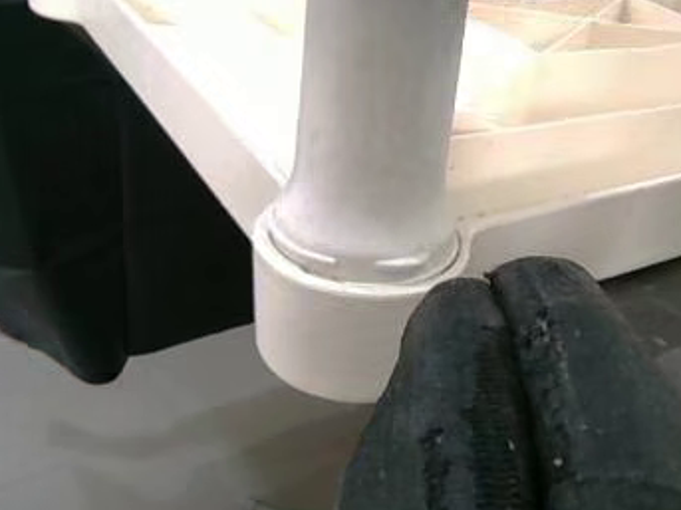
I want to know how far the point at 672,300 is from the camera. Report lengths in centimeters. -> 22.7 cm
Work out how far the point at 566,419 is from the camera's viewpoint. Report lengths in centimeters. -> 6.4 cm
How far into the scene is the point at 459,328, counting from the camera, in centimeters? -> 7.6 cm
